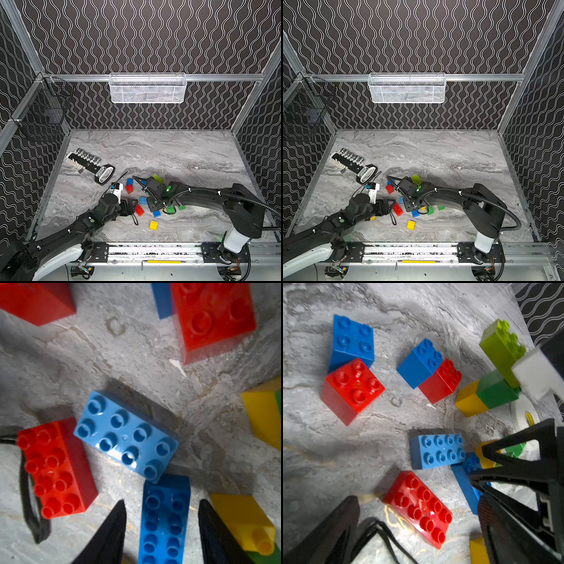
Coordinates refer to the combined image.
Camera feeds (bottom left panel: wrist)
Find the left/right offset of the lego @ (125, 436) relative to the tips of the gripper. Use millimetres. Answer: 25 millimetres left
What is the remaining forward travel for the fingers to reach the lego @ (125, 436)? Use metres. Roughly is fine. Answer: 0.02 metres
